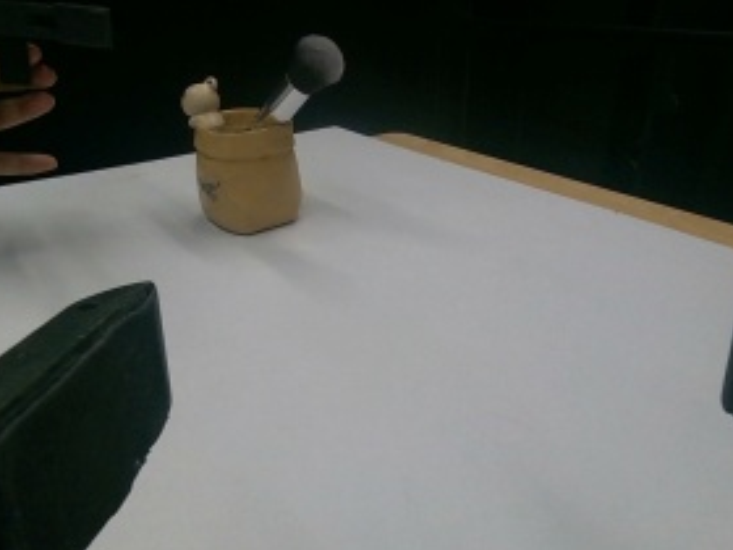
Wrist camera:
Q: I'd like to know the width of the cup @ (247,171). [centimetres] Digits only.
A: 7.3
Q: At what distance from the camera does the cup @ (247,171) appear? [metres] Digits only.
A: 0.401
